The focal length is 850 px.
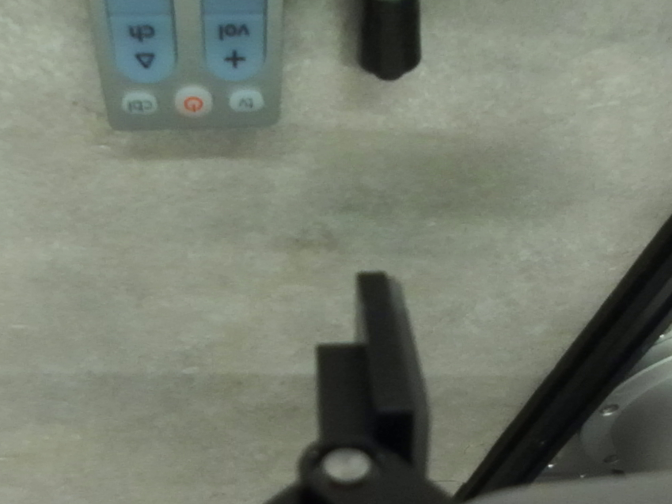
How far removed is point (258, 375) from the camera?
1.202ft

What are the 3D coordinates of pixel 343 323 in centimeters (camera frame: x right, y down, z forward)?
(0.3, 2.9, 34.6)

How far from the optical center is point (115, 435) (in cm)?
38.8

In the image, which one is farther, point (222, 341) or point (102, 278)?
point (222, 341)

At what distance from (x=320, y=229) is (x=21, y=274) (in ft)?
0.350

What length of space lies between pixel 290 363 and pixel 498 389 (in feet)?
0.343

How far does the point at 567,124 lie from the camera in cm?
28.1

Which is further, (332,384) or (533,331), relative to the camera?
(533,331)

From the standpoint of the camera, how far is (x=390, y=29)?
227 mm

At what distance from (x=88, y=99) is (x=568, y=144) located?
0.509 ft

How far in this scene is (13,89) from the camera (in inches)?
9.59

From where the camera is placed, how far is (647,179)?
12.00 inches

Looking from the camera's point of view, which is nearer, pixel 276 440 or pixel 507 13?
pixel 507 13

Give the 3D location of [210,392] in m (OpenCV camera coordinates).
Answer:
(-0.055, 0.062, 0.371)

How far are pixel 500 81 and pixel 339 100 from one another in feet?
0.164

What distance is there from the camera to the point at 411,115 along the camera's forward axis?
0.884 ft

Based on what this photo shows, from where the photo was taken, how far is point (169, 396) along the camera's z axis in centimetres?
37.0

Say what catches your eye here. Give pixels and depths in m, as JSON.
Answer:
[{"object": "grey remote", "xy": [188, 13], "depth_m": 0.208}]
